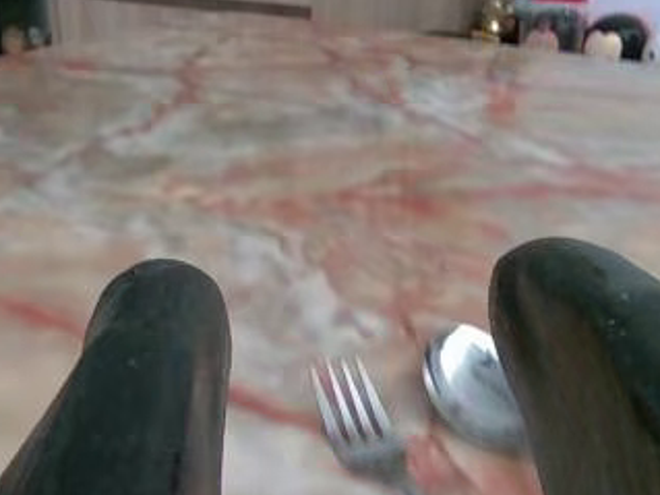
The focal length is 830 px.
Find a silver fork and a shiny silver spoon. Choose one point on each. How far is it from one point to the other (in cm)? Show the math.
Silver fork: at (369, 448), depth ≈ 29.7 cm
Shiny silver spoon: at (470, 392), depth ≈ 29.9 cm
Offset in the image plane ≈ 4.2 cm
Depth offset = 29.9 − 29.7 = 0.2 cm
Straight-line distance = √(offset in the image plane² + depth offset²) = √(4.2² + 0.2²) = 4.2 cm
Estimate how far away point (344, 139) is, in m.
0.63
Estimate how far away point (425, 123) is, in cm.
66.8
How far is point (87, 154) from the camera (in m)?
0.60
